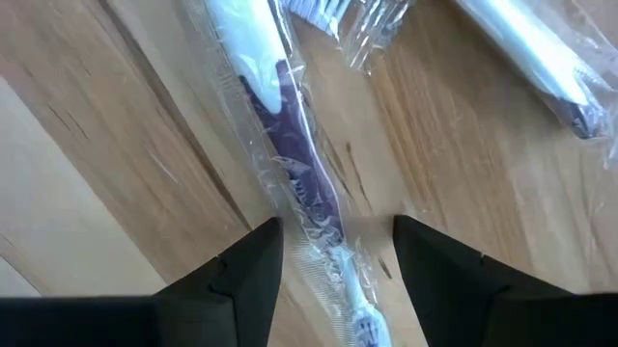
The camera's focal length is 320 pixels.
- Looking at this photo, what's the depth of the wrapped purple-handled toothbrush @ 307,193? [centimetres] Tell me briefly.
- The wrapped purple-handled toothbrush @ 307,193 has a depth from the camera of 10.1cm.
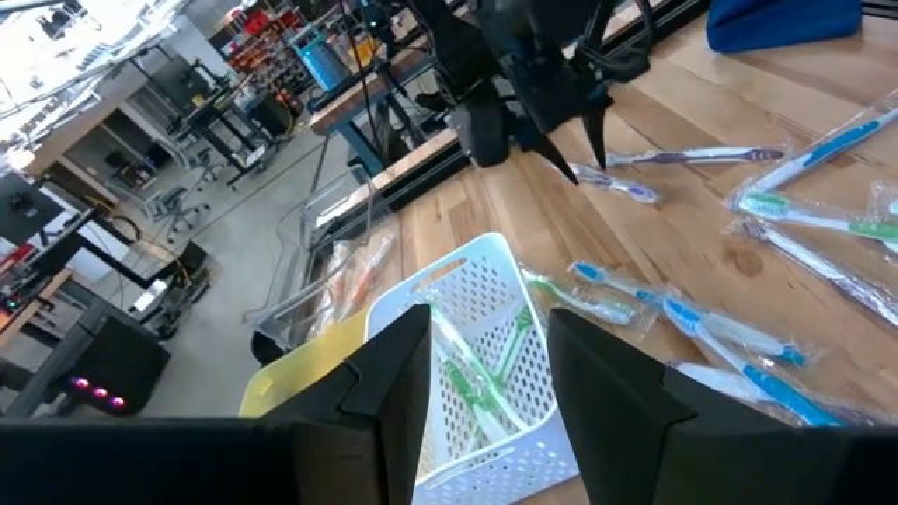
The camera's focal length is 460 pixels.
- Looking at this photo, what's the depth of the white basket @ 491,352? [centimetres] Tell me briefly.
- The white basket @ 491,352 has a depth from the camera of 41.0cm.
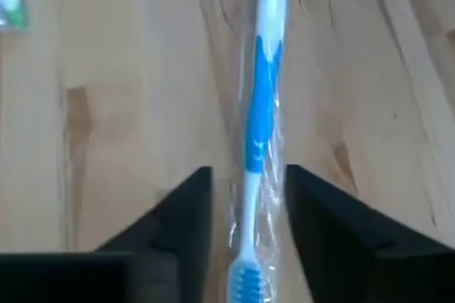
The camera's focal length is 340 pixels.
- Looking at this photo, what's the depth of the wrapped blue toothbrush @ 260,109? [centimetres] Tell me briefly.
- The wrapped blue toothbrush @ 260,109 has a depth from the camera of 14.9cm.
